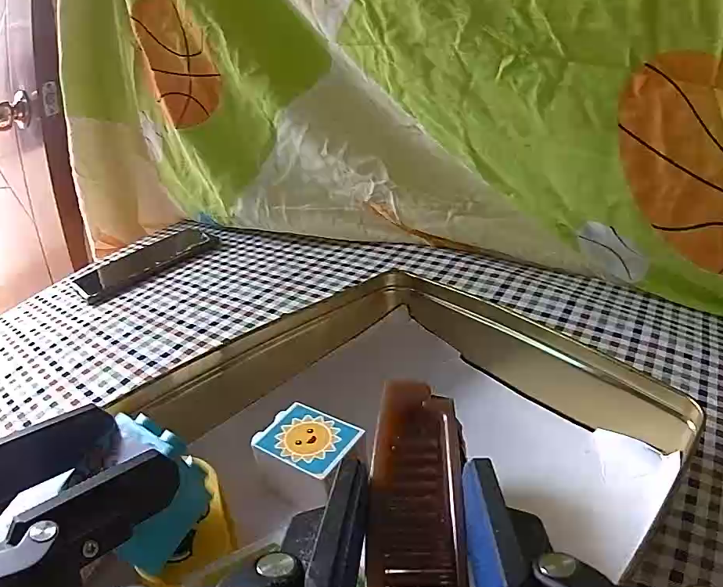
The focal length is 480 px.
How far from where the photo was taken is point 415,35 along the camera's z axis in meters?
0.34

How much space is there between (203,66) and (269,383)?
1.206ft

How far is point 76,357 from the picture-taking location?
32.9 cm

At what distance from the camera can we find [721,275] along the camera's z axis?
28.9 cm

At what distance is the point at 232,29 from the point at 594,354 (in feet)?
1.43

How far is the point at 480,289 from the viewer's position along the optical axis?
15.01 inches

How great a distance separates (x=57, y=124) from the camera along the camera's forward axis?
591mm

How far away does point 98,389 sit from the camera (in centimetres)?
29.0

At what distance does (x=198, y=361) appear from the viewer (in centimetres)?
22.4

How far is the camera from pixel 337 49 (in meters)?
0.39

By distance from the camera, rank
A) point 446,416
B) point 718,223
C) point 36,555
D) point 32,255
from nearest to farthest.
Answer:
point 36,555, point 446,416, point 718,223, point 32,255

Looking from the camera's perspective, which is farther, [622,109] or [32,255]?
[32,255]

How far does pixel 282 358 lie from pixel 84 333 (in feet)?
0.72

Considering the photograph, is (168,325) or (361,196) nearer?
(168,325)

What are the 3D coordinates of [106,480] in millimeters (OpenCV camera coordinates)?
(-69, 46, 107)

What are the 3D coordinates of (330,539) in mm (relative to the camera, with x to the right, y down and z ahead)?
(-7, 47, 84)

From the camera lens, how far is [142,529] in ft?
0.39

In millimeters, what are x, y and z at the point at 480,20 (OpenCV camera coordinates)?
(81, -203, 306)

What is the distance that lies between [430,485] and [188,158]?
490 mm

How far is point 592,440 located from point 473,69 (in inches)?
10.72

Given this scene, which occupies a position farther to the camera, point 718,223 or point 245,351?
point 718,223

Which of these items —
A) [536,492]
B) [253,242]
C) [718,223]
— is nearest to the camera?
[536,492]

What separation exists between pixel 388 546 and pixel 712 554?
0.17 metres
